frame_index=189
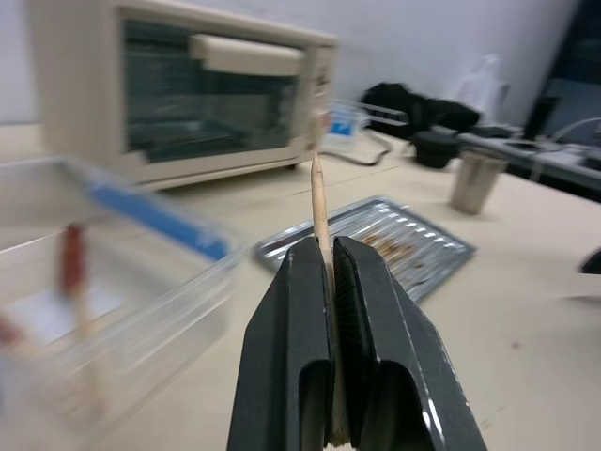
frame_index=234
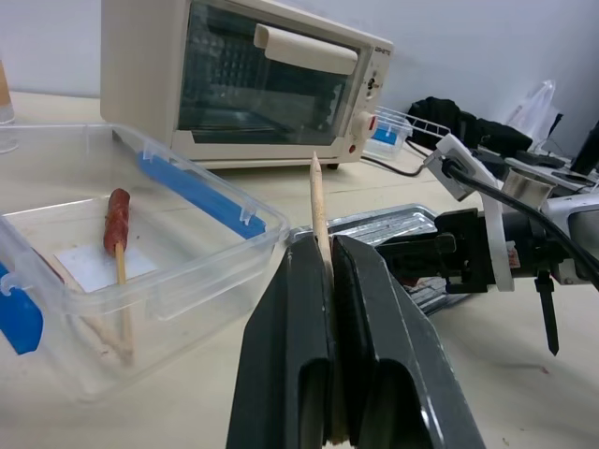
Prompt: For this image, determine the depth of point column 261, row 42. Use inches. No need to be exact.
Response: 14 inches

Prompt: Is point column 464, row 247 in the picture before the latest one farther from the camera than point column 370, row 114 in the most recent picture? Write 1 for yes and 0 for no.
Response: 0

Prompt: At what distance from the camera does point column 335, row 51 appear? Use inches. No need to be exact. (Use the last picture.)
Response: 15 inches

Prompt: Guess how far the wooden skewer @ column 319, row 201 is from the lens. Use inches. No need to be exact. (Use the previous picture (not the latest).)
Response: 5 inches

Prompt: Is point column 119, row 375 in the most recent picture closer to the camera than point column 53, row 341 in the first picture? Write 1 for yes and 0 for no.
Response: 1

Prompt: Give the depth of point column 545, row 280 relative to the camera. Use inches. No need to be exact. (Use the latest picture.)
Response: 10 inches

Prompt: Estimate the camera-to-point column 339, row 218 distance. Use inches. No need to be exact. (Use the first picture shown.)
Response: 17 inches

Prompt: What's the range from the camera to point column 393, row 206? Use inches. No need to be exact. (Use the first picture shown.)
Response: 20 inches

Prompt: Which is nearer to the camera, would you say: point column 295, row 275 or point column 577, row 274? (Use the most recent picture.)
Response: point column 295, row 275

